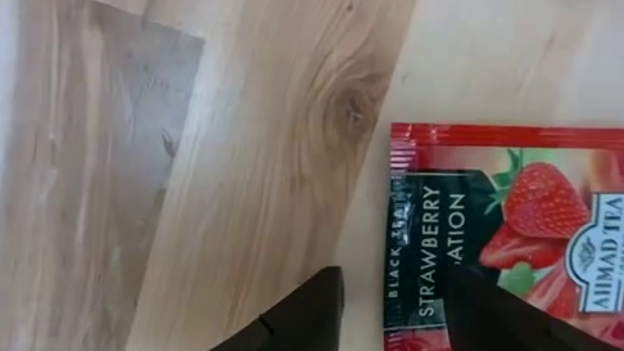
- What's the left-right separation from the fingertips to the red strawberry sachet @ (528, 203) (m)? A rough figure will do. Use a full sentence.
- The side offset from the fingertips to the red strawberry sachet @ (528, 203) works out to 0.03 metres to the right.
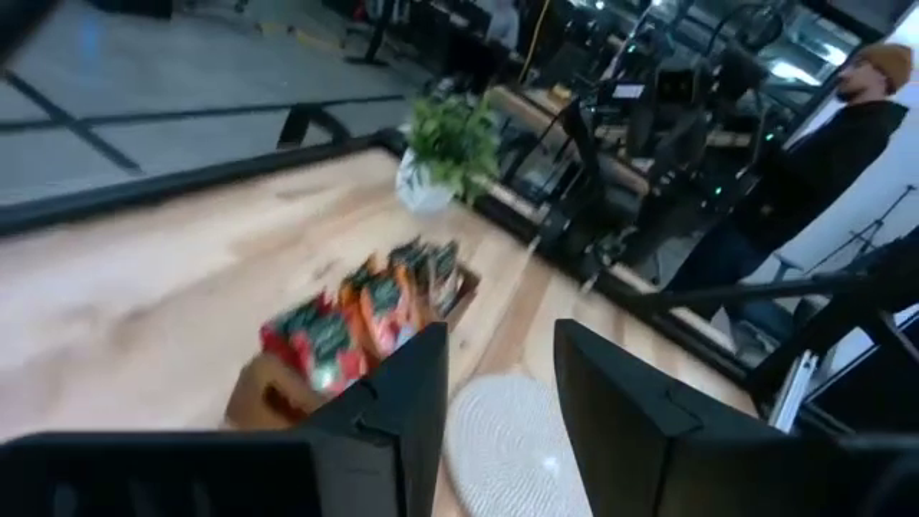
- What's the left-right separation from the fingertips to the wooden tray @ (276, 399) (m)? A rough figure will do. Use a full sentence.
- The side offset from the fingertips to the wooden tray @ (276, 399) works out to 0.12 metres to the left.
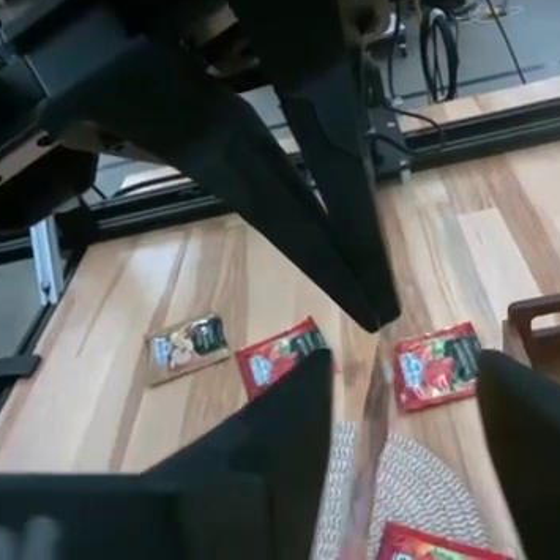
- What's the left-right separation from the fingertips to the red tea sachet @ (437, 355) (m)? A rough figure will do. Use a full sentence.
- The side offset from the fingertips to the red tea sachet @ (437, 355) works out to 0.05 metres to the right.
